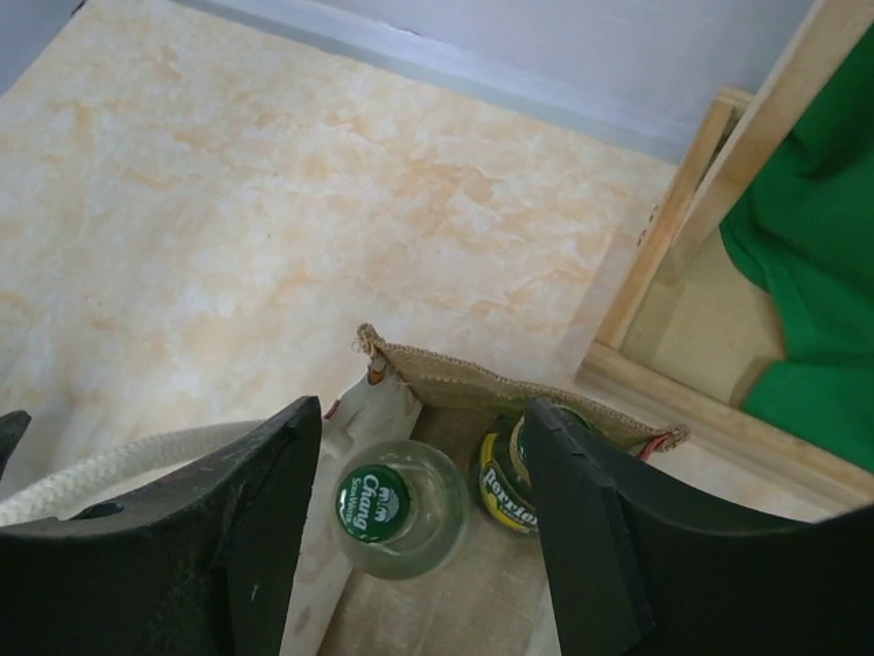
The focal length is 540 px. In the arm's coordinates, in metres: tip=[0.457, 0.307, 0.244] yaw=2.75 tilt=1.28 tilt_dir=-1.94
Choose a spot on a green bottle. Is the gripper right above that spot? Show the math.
Green bottle: pixel (508, 484)
Spot straight below the gripper: (444, 464)
Gap right in the image ~ 0.027 m
Gap up in the image ~ -0.011 m
Image right, in the arm's axes = (cos(yaw), sin(yaw)) = (cos(2.75), sin(2.75)) = (-0.924, 0.382)
Image up, in the arm's axes = (-sin(yaw), cos(yaw)) = (-0.382, -0.924)
Move = gap right * image right + gap up * image up = 0.027 * (-0.924, 0.382) + (-0.011) * (-0.382, -0.924) = (-0.021, 0.020) m
New position = tip + move = (0.457, 0.307) + (-0.021, 0.020) = (0.436, 0.327) m
Length of the move = sqrt((-0.021)**2 + 0.020**2) = 0.029 m
Lined up (within 0.02 m)? 0.029 >= 0.02, so no
